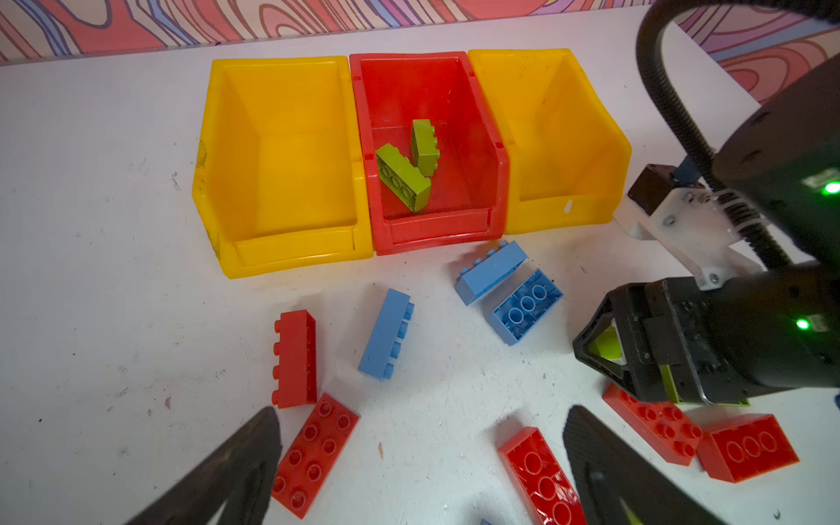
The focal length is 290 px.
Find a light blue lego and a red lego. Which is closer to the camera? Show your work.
Light blue lego: pixel (526, 305), depth ≈ 26.5 cm
Red lego: pixel (313, 453), depth ≈ 20.3 cm
Depths: 20.3 < 26.5
Answer: red lego
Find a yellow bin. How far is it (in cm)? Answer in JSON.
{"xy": [567, 145], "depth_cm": 33.5}
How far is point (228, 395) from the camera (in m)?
0.23
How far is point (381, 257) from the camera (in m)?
0.29
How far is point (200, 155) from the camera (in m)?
0.22
